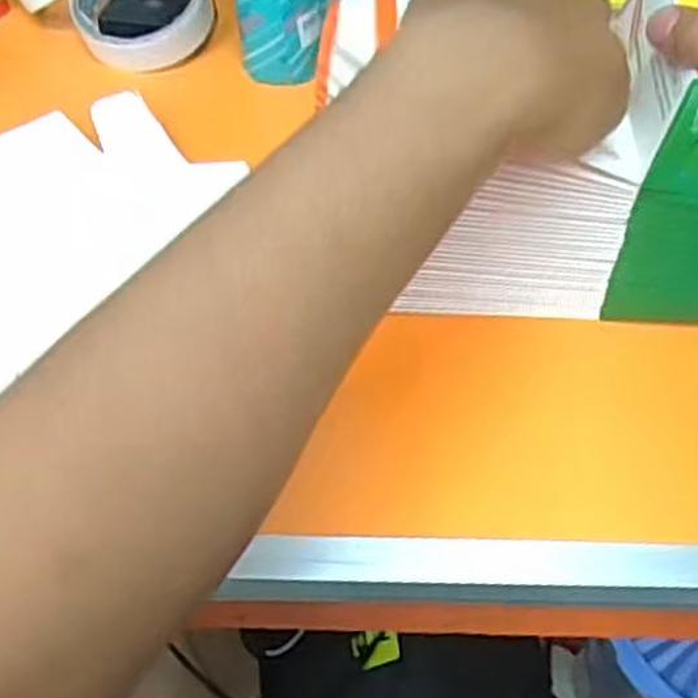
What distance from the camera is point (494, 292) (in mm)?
418

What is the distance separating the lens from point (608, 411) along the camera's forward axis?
1.422 feet

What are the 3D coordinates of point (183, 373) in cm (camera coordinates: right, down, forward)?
(-4.3, 0.6, 23.5)

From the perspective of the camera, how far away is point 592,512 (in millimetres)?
424

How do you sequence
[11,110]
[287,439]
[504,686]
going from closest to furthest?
1. [287,439]
2. [11,110]
3. [504,686]

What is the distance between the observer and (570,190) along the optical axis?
1.235 feet

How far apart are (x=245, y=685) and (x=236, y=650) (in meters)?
0.035

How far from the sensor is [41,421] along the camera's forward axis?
8.90 inches

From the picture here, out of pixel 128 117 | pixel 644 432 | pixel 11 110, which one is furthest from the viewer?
pixel 11 110

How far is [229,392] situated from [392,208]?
73mm

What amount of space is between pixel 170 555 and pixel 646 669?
0.562m

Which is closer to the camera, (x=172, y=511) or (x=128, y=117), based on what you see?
(x=172, y=511)

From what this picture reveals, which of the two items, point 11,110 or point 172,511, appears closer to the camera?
point 172,511

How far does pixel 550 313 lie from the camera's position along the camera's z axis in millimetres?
429

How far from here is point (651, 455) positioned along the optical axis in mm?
427

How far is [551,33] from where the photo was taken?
30.3 centimetres

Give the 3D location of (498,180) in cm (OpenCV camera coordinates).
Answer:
(6.1, -6.9, 36.9)

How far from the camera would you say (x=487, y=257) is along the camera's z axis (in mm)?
404

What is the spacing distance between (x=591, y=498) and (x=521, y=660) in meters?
0.425

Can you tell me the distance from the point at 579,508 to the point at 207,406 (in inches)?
9.73

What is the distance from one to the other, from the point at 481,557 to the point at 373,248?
173 mm

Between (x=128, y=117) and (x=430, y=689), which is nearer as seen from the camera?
(x=128, y=117)

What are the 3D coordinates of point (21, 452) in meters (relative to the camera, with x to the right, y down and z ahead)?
(-0.079, 0.025, 0.222)
